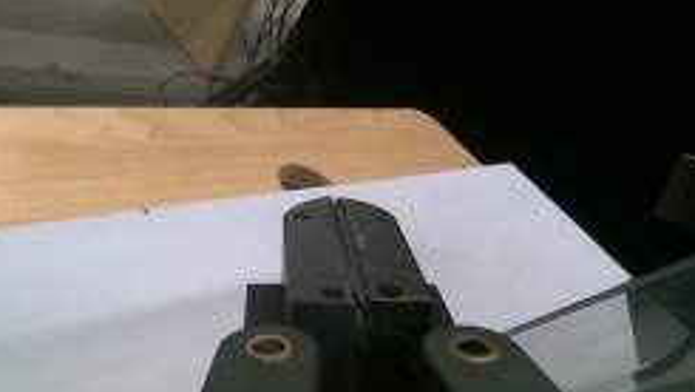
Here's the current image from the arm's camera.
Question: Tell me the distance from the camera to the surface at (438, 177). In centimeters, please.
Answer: 48.6

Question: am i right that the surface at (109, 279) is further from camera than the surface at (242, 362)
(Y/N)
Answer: Y

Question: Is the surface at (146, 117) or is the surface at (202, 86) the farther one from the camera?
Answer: surface at (202, 86)

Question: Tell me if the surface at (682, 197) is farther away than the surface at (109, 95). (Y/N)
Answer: N

